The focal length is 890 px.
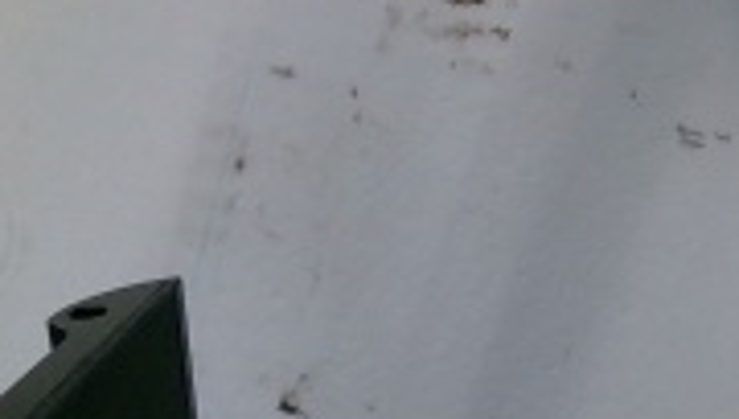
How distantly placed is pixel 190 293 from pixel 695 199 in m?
0.156

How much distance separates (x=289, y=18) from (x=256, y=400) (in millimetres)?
119

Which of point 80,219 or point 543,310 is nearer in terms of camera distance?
point 543,310

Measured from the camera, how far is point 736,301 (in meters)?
0.250

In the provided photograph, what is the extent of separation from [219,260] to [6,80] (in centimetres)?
9.3

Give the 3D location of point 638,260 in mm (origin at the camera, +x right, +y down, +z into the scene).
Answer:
(80, 15, 258)

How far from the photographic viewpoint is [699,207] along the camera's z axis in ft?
0.842

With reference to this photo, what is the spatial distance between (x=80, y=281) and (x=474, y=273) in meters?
0.124

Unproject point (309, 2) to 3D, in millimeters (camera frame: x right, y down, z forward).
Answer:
(-17, -64, 290)

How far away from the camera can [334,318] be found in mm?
273

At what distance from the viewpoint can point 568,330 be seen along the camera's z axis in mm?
259

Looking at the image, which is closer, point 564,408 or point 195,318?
point 564,408

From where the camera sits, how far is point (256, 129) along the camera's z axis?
11.31 inches

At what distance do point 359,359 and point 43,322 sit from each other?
0.102 meters

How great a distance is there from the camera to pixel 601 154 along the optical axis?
10.43 inches

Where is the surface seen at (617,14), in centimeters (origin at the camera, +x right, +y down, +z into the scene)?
(7.6, -5.9, 27.0)

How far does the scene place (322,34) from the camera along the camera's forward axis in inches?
11.33

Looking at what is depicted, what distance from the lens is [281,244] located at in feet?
0.919

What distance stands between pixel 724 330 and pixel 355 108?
0.130m

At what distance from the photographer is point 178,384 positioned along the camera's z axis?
0.348 feet
